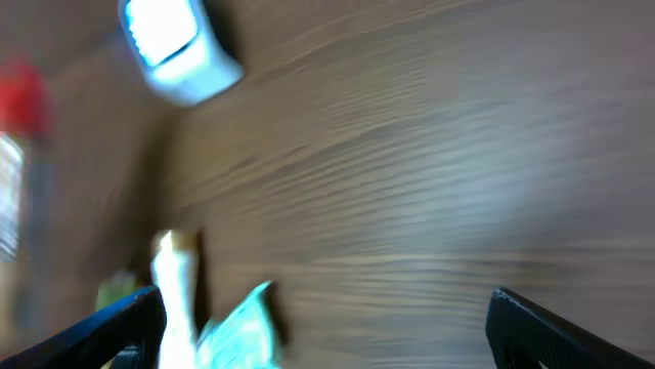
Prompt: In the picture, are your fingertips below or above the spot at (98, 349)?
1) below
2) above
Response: 2) above

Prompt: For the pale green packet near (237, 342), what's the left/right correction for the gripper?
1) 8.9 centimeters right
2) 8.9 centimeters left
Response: 2) 8.9 centimeters left

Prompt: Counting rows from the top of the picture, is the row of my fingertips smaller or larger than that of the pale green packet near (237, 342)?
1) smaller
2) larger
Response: 1) smaller

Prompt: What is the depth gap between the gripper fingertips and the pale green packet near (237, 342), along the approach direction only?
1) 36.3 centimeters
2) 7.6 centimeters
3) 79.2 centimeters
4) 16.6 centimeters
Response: 4) 16.6 centimeters

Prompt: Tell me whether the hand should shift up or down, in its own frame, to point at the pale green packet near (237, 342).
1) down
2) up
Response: 1) down

